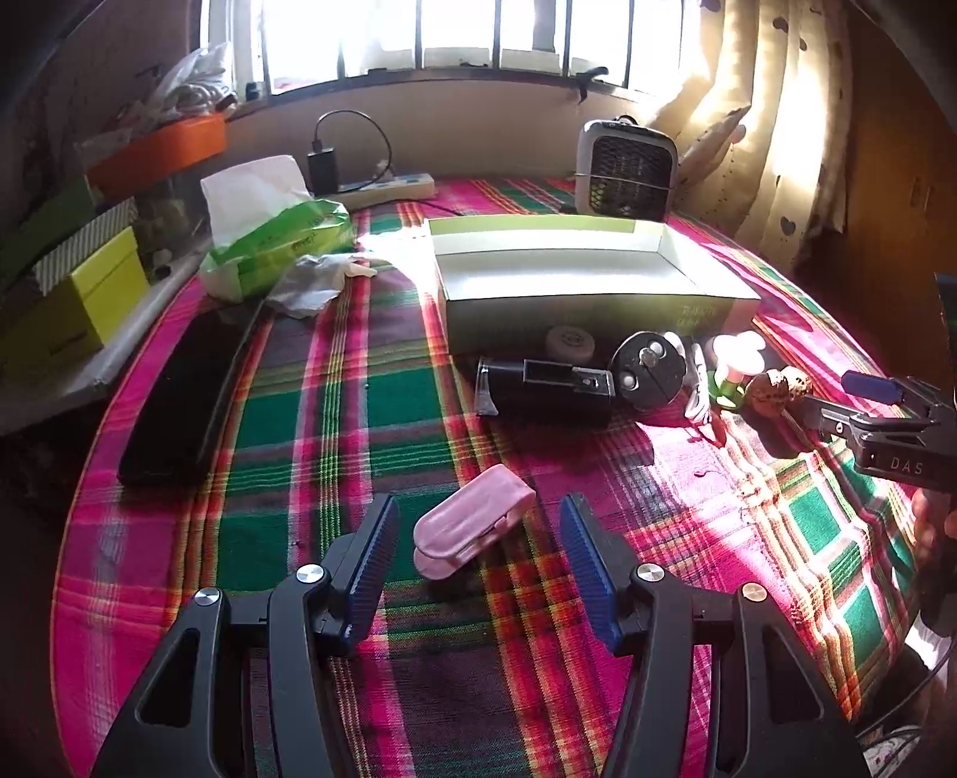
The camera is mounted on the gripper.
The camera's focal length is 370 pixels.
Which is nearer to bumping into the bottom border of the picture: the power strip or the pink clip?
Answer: the pink clip
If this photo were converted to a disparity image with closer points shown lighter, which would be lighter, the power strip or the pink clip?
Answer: the pink clip
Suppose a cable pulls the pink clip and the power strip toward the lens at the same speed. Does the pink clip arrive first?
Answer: yes
